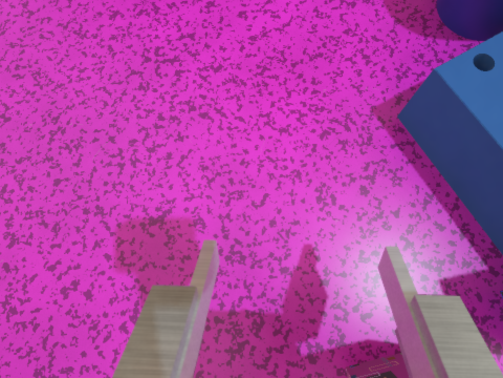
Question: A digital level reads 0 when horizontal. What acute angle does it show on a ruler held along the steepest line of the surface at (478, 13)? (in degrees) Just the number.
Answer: 82

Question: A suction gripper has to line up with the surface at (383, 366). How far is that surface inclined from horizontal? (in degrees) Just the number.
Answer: 90

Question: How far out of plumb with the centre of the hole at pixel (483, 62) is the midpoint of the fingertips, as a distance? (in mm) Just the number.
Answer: 158

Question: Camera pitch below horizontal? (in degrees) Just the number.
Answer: 74

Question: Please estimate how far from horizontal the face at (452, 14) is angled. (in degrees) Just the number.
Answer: 82

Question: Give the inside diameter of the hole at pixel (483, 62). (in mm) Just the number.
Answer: 13

